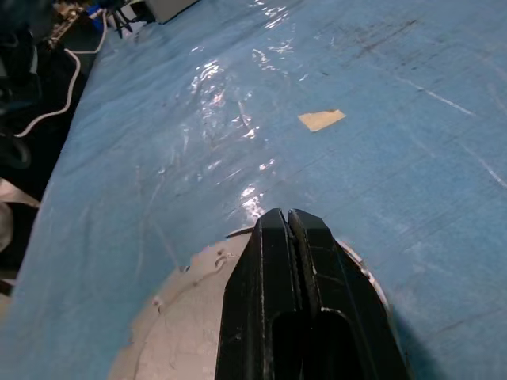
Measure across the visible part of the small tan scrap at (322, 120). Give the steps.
Actual size ≈ 2.7 cm
Edge pixels: (303, 123), (343, 118)
Apparent size = sqrt((343 - 303)^2 + (123 - 118)^2) = 40 px
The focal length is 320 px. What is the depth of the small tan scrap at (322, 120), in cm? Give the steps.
Depth = focal length * actual size / apparent size = 320 * 2.7 / 40 = 21.6 cm
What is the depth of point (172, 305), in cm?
12.1
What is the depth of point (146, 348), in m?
0.12
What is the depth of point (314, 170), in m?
0.19
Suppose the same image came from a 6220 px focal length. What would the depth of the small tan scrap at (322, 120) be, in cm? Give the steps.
Depth = focal length * actual size / apparent size = 6220 * 2.7 / 40 = 419.9 cm
